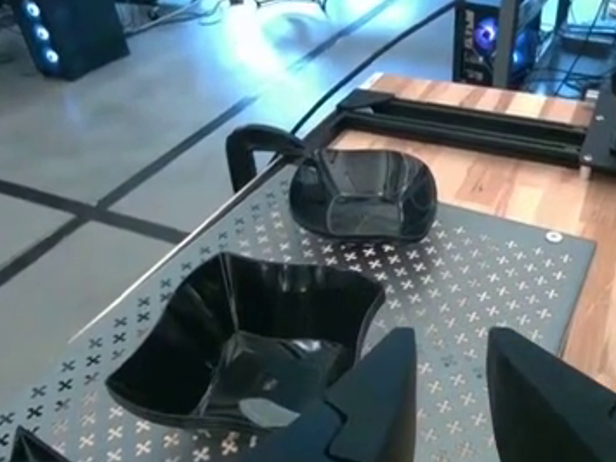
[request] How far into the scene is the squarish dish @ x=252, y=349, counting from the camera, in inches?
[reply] 10.4 in
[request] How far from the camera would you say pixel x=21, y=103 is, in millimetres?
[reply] 3101 mm
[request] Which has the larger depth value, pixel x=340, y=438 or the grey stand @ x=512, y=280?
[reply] the grey stand @ x=512, y=280
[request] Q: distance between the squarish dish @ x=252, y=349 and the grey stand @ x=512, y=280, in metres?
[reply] 0.138 m
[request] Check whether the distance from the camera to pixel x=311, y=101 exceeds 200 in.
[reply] no
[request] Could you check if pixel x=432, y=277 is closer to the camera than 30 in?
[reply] yes
